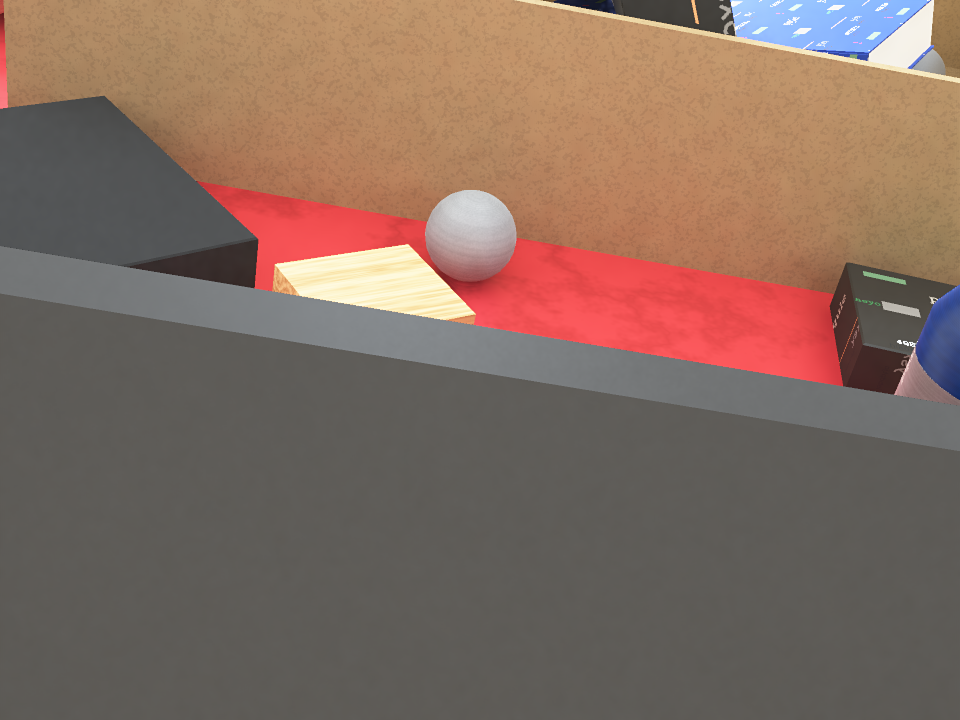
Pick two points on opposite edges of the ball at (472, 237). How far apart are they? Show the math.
Actual size ≈ 4.2 cm
Endpoints: (438, 203), (502, 267)
Apparent size = sqrt((502 - 438)^2 + (267 - 203)^2) = 91 px
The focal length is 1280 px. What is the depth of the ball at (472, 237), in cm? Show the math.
Distance from the camera = focal length * actual size / apparent size = 1280 * 4.2 / 91 = 59.1 cm
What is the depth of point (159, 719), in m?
0.371
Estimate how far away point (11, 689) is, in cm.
36.6
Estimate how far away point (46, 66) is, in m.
0.617
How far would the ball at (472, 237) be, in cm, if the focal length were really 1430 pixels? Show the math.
Distance from the camera = focal length * actual size / apparent size = 1430 * 4.2 / 91 = 66.0 cm
